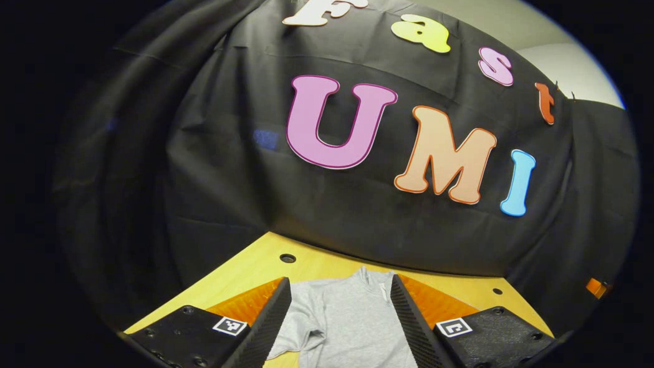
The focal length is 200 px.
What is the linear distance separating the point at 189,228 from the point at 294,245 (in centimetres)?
40.5

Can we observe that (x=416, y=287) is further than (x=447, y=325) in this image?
Yes

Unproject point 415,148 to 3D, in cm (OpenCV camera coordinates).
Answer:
(25.8, -12.1, 53.8)

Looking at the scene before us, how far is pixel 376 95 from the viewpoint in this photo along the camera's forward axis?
1.719 ft

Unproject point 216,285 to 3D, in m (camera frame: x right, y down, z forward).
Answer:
(-0.262, 0.258, 0.349)

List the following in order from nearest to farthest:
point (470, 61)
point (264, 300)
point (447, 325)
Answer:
point (447, 325) → point (264, 300) → point (470, 61)

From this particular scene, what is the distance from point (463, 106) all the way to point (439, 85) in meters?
0.111

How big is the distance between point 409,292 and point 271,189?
58.1cm

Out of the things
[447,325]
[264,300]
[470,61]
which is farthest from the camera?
[470,61]

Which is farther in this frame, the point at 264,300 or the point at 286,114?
the point at 286,114

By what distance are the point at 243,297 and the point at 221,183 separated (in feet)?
1.985

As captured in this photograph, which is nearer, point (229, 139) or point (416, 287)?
point (416, 287)

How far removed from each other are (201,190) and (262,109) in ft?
1.213

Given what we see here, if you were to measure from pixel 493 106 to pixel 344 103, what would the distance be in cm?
52.8

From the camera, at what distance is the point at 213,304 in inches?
11.47

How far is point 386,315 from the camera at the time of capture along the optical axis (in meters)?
0.359

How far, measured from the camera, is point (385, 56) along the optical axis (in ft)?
1.623

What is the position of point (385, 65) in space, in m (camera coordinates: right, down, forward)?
(0.172, -0.424, 0.502)

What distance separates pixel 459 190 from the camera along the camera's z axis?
529 mm

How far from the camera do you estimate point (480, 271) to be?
53.5 cm

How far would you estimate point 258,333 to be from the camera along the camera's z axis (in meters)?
0.065

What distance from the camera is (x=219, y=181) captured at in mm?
608

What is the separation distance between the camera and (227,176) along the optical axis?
0.614 m
